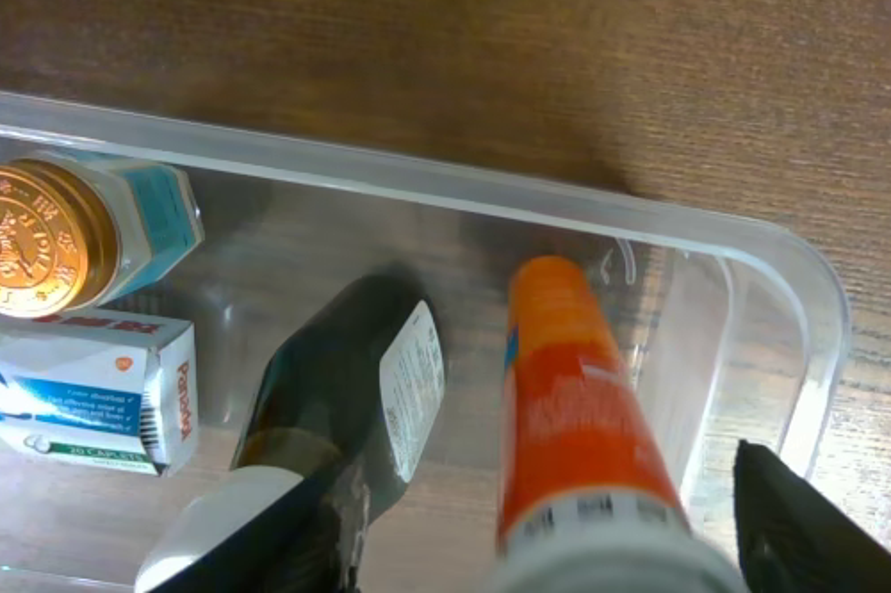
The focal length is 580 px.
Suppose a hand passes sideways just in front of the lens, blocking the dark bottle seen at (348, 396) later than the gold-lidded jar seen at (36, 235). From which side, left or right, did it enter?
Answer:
Left
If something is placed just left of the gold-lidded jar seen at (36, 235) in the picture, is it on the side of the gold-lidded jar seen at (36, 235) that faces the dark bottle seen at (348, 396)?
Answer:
No
